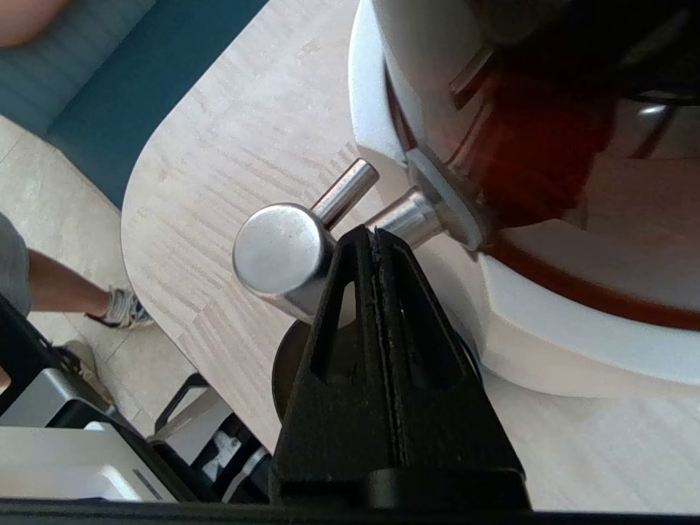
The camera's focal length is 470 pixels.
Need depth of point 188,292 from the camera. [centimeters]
Its depth is about 42.3 centimeters.
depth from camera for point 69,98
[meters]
Around 0.998 meters.
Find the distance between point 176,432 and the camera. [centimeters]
About 91.2 centimeters from the camera.
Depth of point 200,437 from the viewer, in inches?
About 35.1 inches.
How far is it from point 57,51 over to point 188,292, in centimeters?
My estimate is 82.6 centimeters.
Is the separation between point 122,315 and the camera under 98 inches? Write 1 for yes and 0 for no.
1
